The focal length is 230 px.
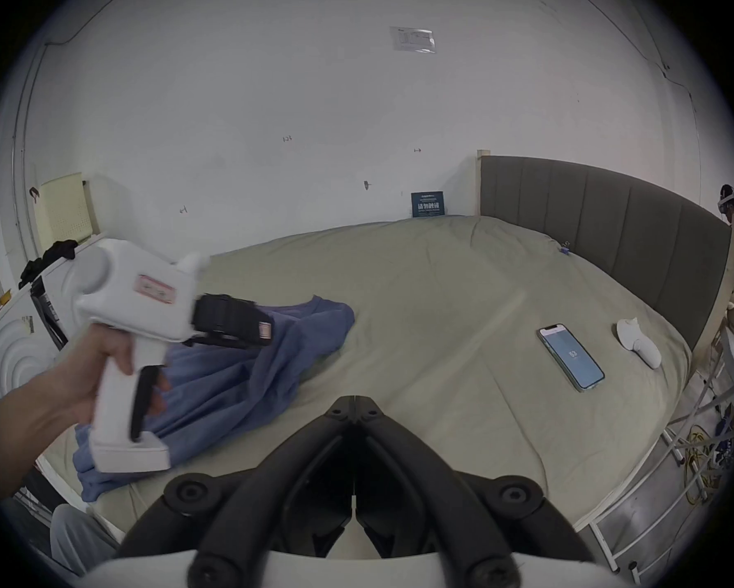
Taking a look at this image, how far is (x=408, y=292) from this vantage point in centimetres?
49.6

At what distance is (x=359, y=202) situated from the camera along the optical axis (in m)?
1.090

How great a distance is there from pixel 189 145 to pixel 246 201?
0.458 meters

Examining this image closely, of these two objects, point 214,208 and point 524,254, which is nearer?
point 524,254

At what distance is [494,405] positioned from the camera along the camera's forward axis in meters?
0.252

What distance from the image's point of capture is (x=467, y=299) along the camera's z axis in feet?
1.470

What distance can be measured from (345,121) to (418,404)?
1130 mm

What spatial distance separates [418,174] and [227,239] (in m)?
1.034

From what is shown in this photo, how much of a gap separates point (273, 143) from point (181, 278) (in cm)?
103.5

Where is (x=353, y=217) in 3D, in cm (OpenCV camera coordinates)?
(-6.6, -37.9, 112.1)

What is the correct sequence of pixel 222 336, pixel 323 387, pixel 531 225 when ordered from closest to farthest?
pixel 222 336
pixel 323 387
pixel 531 225

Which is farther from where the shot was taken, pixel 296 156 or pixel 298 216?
pixel 298 216

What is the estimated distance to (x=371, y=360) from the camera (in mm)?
345

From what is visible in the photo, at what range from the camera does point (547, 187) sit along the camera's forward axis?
1.950 ft

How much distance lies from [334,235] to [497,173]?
78.3 centimetres

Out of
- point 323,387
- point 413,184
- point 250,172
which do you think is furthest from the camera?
point 413,184

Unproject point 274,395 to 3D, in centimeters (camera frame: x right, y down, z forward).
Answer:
(-12.3, 13.6, 28.0)

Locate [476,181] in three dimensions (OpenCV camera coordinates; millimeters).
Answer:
(596, -604, 1083)

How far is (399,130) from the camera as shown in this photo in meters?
0.938

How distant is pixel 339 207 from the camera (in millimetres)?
1088

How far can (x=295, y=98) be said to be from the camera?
792 millimetres

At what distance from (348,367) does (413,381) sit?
0.099 m

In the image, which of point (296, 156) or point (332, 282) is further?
point (296, 156)
